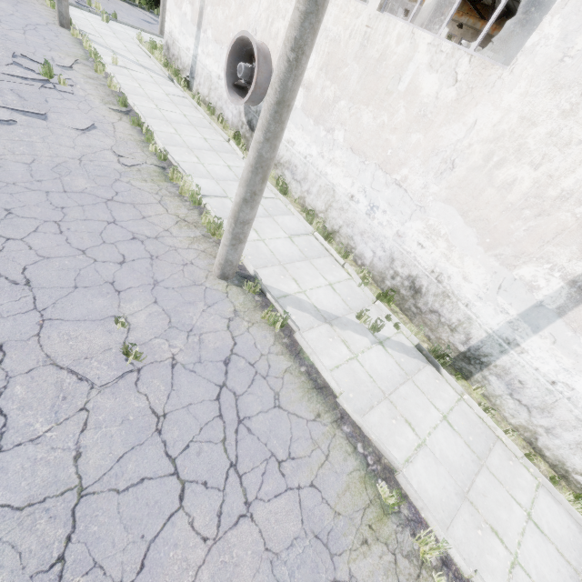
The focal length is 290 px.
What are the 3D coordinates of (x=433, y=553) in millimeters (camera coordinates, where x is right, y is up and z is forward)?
(1958, -3610, 4004)

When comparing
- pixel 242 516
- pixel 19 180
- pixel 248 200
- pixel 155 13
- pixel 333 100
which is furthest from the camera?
pixel 155 13

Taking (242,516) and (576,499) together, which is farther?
(576,499)

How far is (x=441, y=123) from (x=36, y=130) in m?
10.1

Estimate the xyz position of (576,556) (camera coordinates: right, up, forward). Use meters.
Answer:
(5.02, -4.67, 5.13)

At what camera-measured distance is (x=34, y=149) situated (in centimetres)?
697

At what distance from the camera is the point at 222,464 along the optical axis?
4.01 m

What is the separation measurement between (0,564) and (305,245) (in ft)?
25.7

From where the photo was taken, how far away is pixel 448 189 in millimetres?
6832

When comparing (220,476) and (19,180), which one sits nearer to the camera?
(220,476)

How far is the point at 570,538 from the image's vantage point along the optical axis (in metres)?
5.31

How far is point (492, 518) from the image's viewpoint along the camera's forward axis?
5.02m

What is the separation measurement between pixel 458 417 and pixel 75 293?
7.91 meters

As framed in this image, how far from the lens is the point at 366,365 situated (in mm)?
6363

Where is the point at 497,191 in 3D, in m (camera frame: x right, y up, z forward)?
(4.37, 2.10, 6.14)

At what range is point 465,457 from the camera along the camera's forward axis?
568 cm

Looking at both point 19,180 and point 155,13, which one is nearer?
point 19,180

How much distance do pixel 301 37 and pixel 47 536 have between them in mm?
6324

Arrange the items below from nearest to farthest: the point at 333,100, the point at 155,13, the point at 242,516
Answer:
the point at 242,516, the point at 333,100, the point at 155,13

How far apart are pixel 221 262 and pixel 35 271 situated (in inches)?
122

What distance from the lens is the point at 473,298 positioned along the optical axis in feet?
22.6

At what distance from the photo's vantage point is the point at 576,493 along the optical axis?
612 centimetres

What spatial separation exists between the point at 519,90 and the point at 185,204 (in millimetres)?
7724
